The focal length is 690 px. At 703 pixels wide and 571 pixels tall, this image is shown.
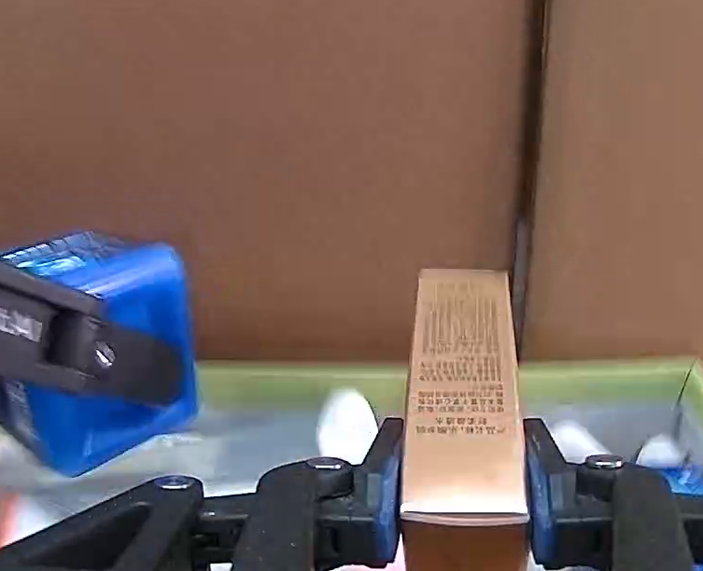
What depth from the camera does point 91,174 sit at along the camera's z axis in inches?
10.98

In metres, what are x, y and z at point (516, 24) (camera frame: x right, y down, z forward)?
(0.063, -0.104, 0.256)

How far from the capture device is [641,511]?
78 mm

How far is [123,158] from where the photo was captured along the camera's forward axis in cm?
27.7

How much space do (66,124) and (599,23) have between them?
0.729 feet

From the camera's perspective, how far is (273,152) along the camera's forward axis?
276 mm

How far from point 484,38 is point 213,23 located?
10.7 cm

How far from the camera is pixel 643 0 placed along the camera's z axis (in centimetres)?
24.2

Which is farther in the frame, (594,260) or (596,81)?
(594,260)

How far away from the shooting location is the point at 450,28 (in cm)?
25.7

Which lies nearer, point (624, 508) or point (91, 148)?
point (624, 508)

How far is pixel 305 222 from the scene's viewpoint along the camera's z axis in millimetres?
286

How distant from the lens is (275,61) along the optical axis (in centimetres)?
26.3

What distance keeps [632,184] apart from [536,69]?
6.3cm

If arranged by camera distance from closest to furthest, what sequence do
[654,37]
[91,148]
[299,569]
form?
[299,569] < [654,37] < [91,148]

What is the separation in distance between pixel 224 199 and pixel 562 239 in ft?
0.463

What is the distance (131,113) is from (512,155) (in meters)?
0.158

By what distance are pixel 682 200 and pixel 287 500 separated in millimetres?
245

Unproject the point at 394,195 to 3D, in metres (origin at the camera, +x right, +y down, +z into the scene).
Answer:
(0.017, -0.037, 0.282)

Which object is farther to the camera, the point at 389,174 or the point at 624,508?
the point at 389,174

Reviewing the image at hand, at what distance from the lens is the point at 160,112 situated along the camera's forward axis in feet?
0.885

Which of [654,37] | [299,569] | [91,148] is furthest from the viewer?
[91,148]

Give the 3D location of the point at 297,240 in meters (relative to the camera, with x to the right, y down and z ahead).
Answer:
(-0.023, -0.019, 0.289)
